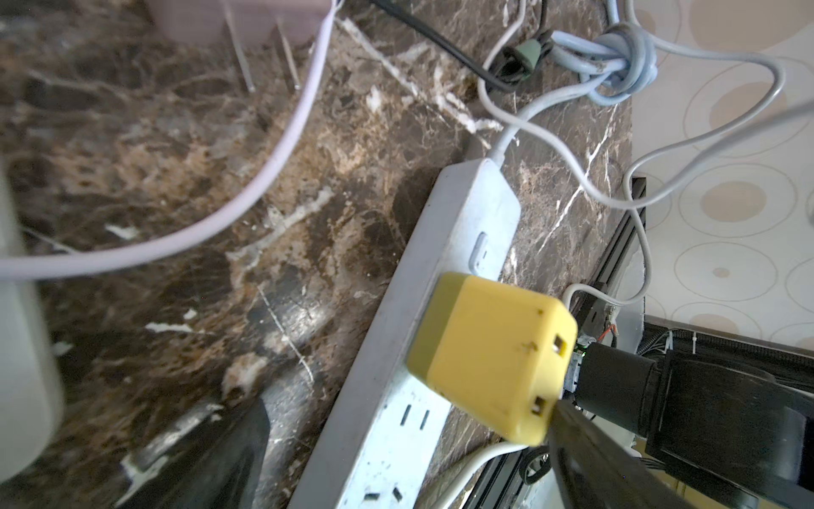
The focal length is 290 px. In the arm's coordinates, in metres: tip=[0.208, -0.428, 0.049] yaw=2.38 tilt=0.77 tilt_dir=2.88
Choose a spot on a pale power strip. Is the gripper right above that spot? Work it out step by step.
Pale power strip: at (466, 221)
Where the gripper would land: (377, 393)
Gap right in the picture ≈ 0.046 m
Gap up in the picture ≈ 0.059 m
Picture right, in the arm's axes = (cos(yaw), sin(yaw)) = (cos(2.38), sin(2.38)) = (-0.724, 0.690)
Picture up, in the arm's axes = (-sin(yaw), cos(yaw)) = (-0.690, -0.724)
Move = gap right × picture right + gap up × picture up = 0.046 × (-0.724, 0.690) + 0.059 × (-0.690, -0.724) = (-0.074, -0.011) m
Goal = tip + move = (0.208, -0.428) + (-0.074, -0.011) = (0.134, -0.439) m
Length of the move = √((-0.074)² + (-0.011)²) = 0.075 m
Lined up (within 0.02 m)? 0.075 ≥ 0.02, so no
